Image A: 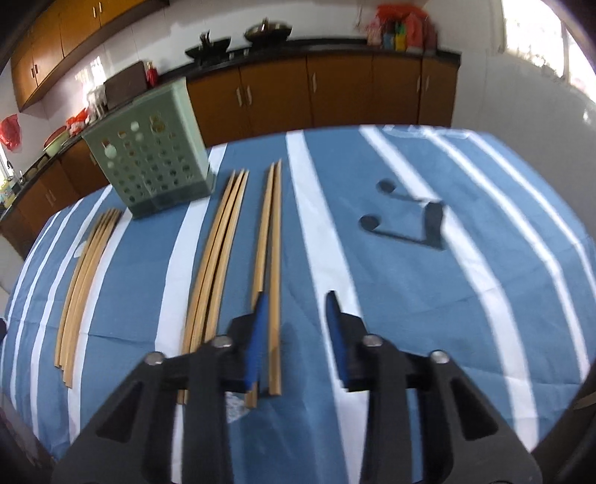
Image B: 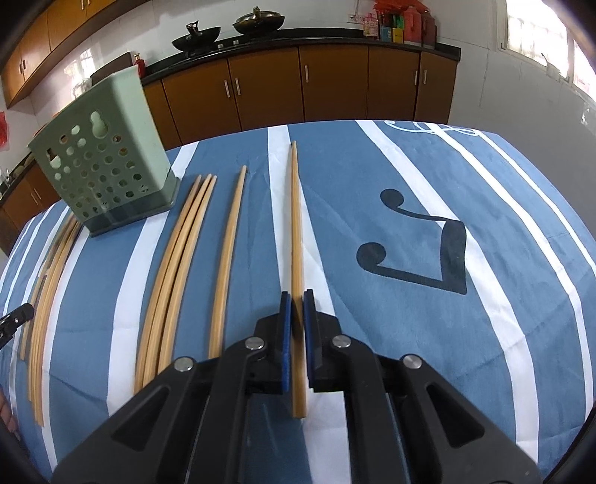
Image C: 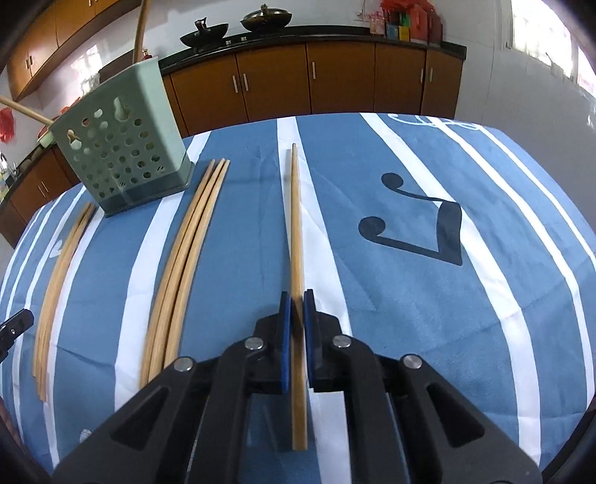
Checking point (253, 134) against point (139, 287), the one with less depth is point (139, 287).
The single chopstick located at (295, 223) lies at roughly 17cm from the camera.
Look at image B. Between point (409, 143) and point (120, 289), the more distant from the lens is point (409, 143).
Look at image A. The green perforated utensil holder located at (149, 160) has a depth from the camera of 21cm.
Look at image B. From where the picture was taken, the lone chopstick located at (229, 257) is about 15cm away.
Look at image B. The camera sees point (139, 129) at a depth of 14cm.
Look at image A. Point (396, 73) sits 107cm from the camera.
